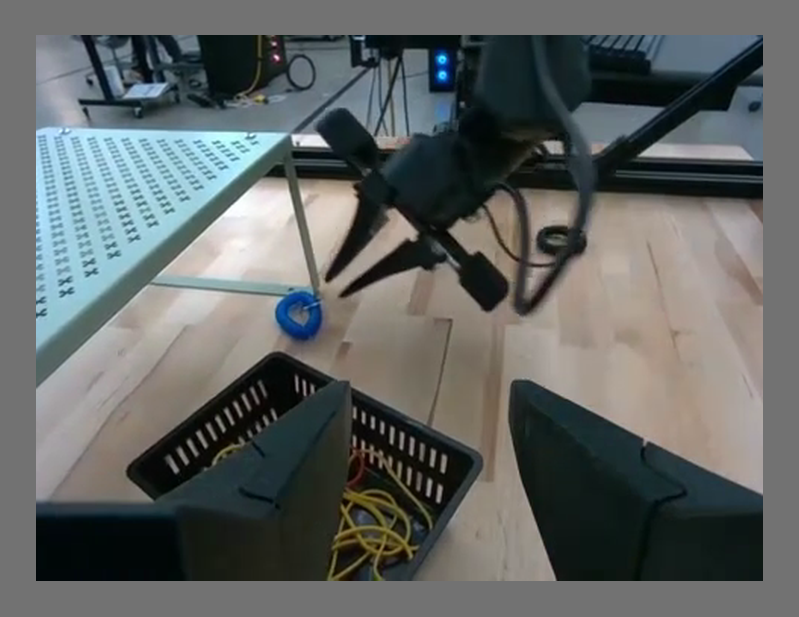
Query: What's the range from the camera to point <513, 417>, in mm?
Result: 106 millimetres.
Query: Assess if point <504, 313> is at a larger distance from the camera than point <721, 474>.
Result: Yes.
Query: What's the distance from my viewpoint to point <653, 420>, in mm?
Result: 331 millimetres.
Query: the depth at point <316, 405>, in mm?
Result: 88 millimetres.
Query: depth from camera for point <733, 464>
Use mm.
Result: 302 millimetres.
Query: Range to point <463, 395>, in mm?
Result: 357 millimetres.
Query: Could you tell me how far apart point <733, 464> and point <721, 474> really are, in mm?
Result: 12 millimetres.
